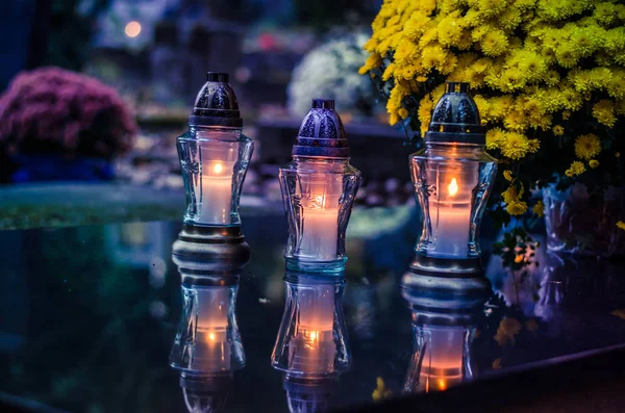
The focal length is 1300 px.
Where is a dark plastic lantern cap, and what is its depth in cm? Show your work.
Position in the image: (455, 118)
Opposite edges: (455, 82), (455, 142)
Span in pixels = 142 - 82 = 60 px
True span ~ 6.6 cm
Distance from the camera = focal length * true span / span in pixels = 1300 * 6.6 / 60 = 143.0 cm
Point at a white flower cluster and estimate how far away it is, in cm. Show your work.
Position in the image: (332, 77)
Opposite edges: (286, 103), (367, 54)
Span in pixels = sqrt((367 - 286)**2 + (103 - 54)**2) = 95 px
True span ~ 31.0 cm
Distance from the camera = focal length * true span / span in pixels = 1300 * 31.0 / 95 = 424.2 cm
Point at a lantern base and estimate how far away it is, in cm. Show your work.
Position in the image: (445, 289)
Opposite edges: (402, 288), (492, 290)
Span in pixels = sqrt((492 - 402)**2 + (290 - 288)**2) = 90 px
True span ~ 10.0 cm
Distance from the camera = focal length * true span / span in pixels = 1300 * 10.0 / 90 = 144.4 cm
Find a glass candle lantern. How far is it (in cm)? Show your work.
Position in the image: (452, 186)
Opposite edges: (446, 276), (458, 84)
Span in pixels = sqrt((458 - 446)**2 + (276 - 84)**2) = 192 px
True span ~ 21.7 cm
Distance from the camera = focal length * true span / span in pixels = 1300 * 21.7 / 192 = 146.9 cm
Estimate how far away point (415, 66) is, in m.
1.62
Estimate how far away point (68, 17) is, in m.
6.01
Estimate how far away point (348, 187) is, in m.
1.54
